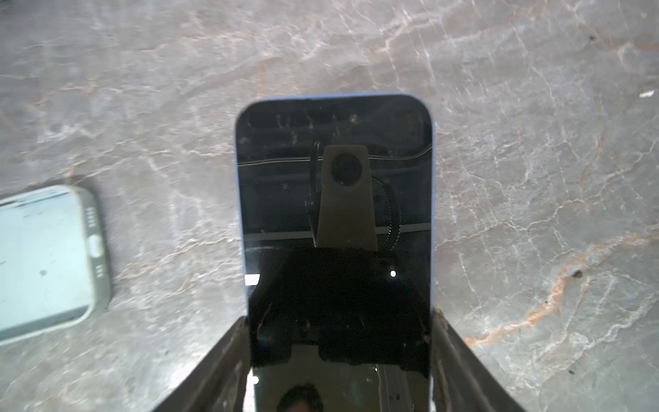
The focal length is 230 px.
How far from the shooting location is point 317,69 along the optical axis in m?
0.143

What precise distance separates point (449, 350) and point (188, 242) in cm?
14.2

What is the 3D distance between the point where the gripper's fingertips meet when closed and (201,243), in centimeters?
9.4

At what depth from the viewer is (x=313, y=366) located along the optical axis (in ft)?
0.294

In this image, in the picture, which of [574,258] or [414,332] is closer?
[414,332]

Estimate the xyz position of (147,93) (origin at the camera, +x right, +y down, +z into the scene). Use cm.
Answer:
(-12.0, -6.1, 14.5)

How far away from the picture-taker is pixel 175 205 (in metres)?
0.140

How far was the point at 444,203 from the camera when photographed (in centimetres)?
13.6

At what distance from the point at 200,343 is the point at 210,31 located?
17.8 centimetres

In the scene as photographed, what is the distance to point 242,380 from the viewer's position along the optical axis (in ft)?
0.284

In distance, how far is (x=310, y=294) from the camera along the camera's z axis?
0.294 ft

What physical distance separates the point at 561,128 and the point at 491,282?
0.310ft

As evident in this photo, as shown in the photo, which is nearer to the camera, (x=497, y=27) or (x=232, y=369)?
(x=232, y=369)

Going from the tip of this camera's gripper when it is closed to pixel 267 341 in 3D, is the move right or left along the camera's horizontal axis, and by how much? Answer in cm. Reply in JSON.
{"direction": "left", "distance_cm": 2.6}

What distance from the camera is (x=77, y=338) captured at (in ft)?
0.448

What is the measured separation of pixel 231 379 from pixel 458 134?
0.504 feet

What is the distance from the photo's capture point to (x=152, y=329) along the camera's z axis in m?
0.136

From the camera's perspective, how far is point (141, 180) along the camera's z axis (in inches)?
5.58

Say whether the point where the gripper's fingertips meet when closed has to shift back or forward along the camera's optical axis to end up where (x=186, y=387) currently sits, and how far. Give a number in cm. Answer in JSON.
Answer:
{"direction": "back", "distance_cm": 3.3}

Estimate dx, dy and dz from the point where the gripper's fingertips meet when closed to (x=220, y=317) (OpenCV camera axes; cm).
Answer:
(-6.7, 1.5, 4.1)

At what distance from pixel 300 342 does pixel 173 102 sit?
0.150m

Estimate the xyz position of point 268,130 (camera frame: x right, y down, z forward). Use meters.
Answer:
(-0.026, -0.023, 0.087)

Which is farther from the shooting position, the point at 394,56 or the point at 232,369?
the point at 394,56

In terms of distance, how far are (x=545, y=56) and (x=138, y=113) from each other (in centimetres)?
25.2

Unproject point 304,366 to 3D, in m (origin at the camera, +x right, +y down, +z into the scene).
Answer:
(-0.013, 0.061, 0.089)
